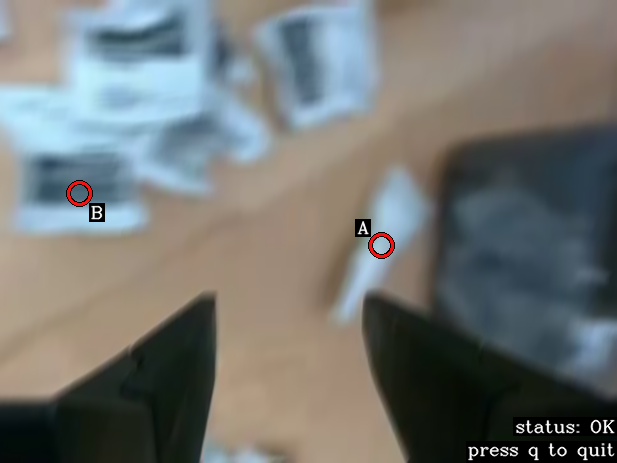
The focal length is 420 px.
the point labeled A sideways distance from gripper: right: 55 millimetres
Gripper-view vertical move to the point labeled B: up
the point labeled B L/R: left
